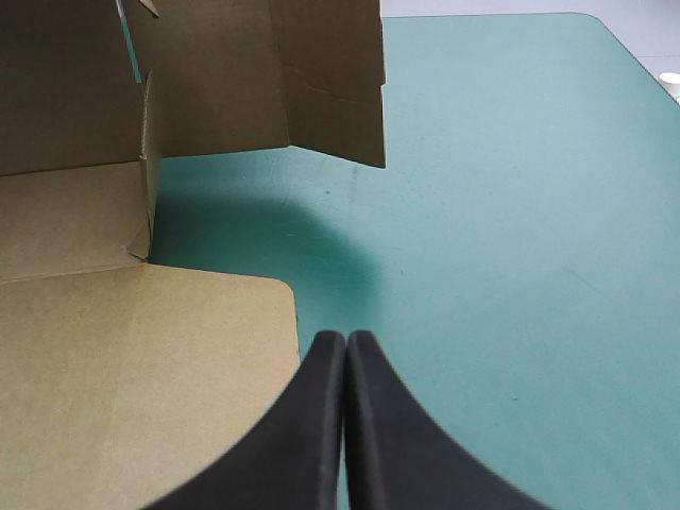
Should you shift left or right to be lined up with the box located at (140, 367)?
Left
How far is the box in front of your fingers, counting only the gripper's forward direction? Give it in metres.
0.145 meters
